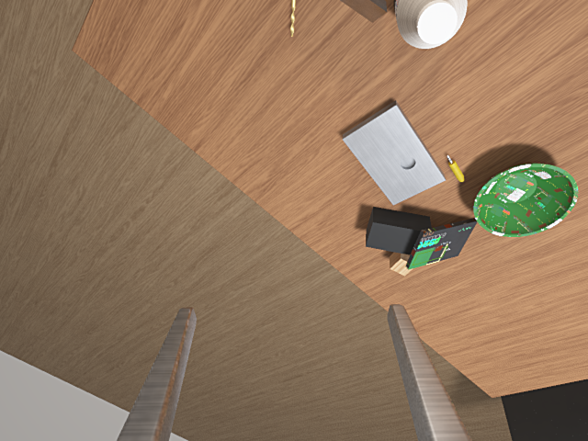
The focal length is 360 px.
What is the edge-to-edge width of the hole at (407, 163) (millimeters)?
roughly 21 millimetres
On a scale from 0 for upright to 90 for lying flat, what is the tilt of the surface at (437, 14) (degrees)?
roughly 90°
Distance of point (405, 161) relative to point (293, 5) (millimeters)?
roughly 254 millimetres
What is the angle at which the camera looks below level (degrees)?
roughly 49°
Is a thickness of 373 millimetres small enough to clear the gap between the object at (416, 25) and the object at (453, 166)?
no
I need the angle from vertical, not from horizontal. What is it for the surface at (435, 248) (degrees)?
roughly 58°
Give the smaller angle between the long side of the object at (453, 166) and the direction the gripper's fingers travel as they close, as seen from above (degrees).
roughly 51°
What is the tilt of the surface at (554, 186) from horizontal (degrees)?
roughly 46°
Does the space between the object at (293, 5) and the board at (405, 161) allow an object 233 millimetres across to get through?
no
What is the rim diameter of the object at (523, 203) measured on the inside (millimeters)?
roughly 117 millimetres
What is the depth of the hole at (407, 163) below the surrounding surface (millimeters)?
roughly 6 millimetres
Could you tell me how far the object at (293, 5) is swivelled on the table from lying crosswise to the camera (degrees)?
roughly 87°
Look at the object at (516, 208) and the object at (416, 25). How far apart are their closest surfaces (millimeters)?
roughly 209 millimetres
